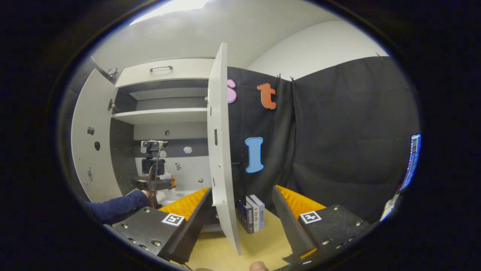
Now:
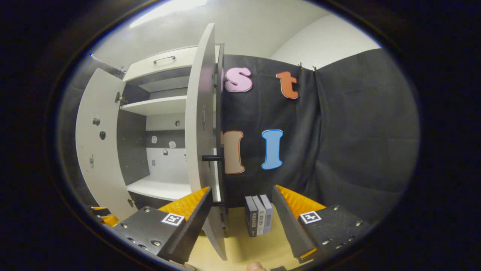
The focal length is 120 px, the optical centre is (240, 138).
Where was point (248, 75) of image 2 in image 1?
[233, 87]
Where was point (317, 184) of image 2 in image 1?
[297, 183]
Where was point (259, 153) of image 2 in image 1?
[243, 159]
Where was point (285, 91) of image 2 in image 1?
[264, 102]
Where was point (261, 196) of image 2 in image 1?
[251, 196]
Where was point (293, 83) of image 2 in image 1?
[272, 94]
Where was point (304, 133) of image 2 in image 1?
[282, 139]
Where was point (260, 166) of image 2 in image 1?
[245, 170]
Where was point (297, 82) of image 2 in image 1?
[275, 93]
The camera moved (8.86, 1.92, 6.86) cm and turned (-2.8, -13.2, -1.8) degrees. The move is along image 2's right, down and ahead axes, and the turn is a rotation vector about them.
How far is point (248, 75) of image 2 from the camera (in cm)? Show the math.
Same point in image 1: (233, 87)
Lens distortion: too large to triangulate
Estimated depth ≈ 73.5 cm
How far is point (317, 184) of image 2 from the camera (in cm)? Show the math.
Same point in image 1: (297, 183)
Lens distortion: too large to triangulate
Estimated depth ≈ 77.1 cm
